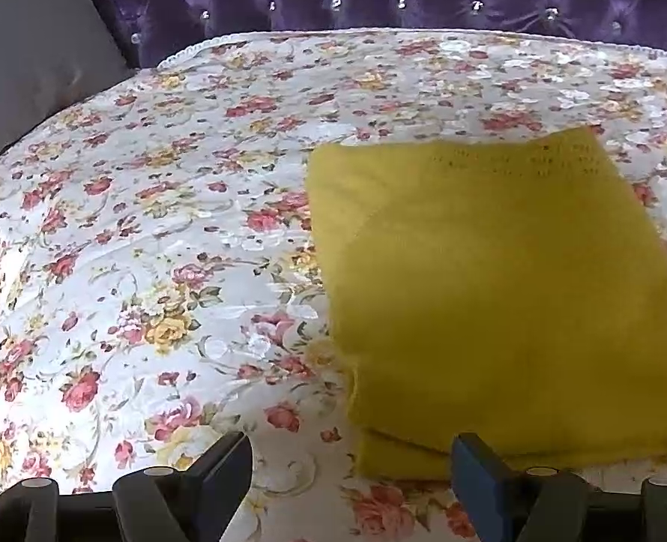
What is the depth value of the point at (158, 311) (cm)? Around 29.9cm.
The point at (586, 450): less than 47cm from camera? Yes.
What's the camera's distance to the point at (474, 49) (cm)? It's 62.4cm away.
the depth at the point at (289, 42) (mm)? I'd say 675mm.
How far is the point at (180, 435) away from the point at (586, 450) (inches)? Around 6.9in.
